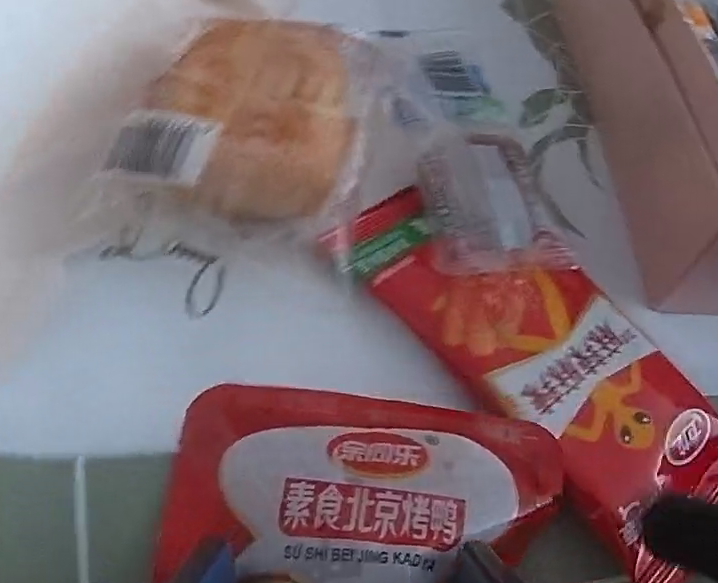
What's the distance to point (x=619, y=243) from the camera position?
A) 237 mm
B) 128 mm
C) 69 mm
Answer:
A
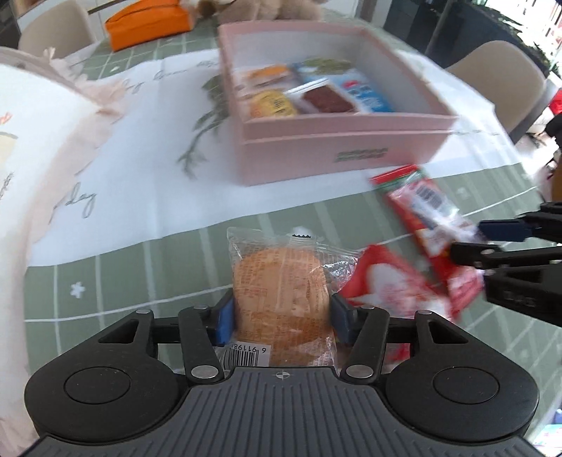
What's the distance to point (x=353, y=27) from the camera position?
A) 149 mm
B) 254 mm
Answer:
B
